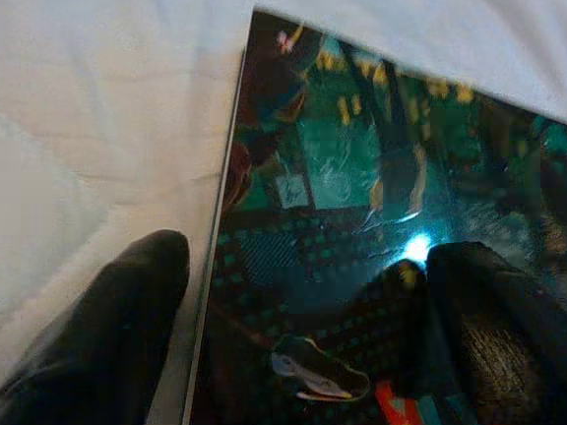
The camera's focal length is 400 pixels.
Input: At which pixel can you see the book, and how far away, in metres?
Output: (351, 210), 0.105 m
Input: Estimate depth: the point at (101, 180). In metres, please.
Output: 0.104 m.
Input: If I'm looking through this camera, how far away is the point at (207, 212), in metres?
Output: 0.112 m.
